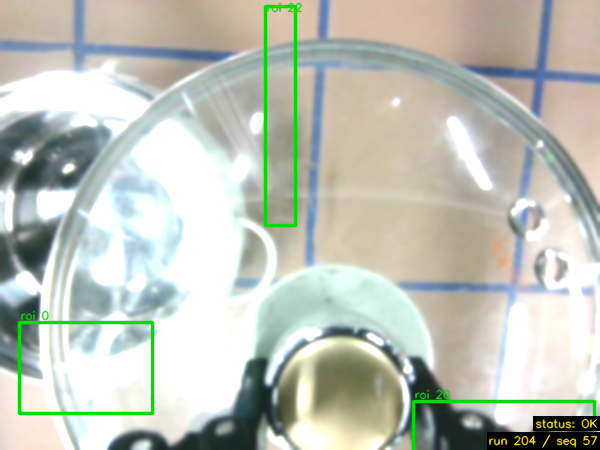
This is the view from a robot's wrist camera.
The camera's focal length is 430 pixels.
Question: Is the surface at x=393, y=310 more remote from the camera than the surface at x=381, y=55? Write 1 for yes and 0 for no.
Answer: 0

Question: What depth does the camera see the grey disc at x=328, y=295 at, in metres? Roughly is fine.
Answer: 0.15 meters

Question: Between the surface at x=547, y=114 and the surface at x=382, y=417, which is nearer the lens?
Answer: The surface at x=382, y=417

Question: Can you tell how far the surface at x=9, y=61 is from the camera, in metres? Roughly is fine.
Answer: 0.42 meters

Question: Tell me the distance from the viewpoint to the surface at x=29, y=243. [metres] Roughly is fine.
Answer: 0.39 meters

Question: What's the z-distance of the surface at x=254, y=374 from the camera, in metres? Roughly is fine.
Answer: 0.14 meters

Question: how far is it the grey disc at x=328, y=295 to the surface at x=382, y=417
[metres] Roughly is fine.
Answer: 0.04 meters

